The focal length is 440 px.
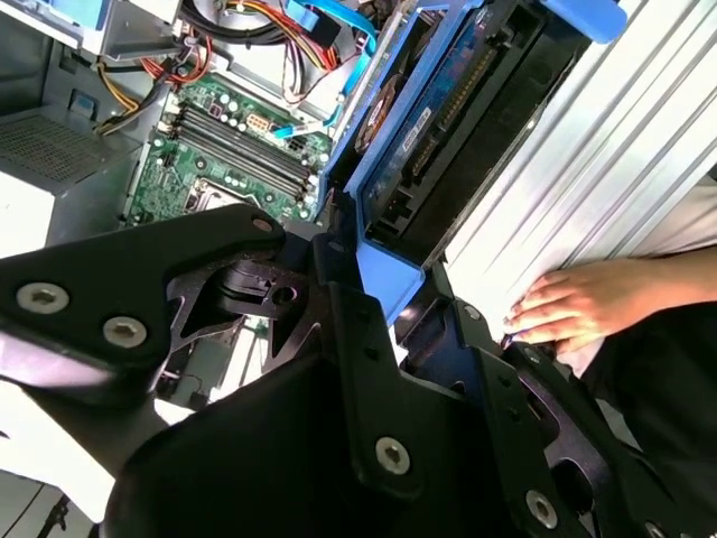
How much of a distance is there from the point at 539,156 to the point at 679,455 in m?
0.505

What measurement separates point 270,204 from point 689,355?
2.082 ft

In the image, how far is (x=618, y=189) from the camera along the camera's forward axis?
46.7 centimetres

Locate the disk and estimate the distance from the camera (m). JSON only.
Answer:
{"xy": [437, 124], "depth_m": 0.123}

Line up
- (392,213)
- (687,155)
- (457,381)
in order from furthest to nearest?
(687,155)
(392,213)
(457,381)

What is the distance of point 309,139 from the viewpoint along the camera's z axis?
428mm

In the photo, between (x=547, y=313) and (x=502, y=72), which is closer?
(x=502, y=72)

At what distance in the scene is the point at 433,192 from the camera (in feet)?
0.431

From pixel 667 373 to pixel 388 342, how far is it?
2.485ft

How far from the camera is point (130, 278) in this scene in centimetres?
7.5

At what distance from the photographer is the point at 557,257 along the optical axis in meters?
0.506

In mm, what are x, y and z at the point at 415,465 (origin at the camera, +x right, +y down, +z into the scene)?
(9, 29, 65)

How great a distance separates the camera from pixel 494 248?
0.502 meters

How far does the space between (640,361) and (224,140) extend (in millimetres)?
720

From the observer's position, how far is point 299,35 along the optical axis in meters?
0.334

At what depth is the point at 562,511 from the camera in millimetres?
70

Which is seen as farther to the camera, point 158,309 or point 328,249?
point 328,249

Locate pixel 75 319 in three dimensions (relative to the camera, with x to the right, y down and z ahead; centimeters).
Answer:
(-4.1, 0.8, 6.3)
